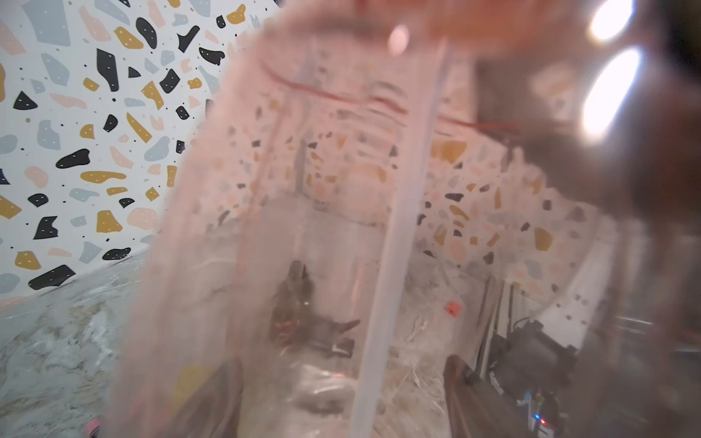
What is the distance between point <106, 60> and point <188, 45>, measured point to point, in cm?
Estimated: 15.8 cm.
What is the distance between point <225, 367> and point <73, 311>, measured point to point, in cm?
Estimated: 55.4 cm.
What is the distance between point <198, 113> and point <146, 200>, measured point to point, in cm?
Estimated: 22.4 cm.
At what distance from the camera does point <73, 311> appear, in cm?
Estimated at 42.0 cm.
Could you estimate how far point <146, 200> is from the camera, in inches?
The depth is 21.6 in.
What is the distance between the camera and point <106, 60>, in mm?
Roughly 427 mm from the viewpoint.
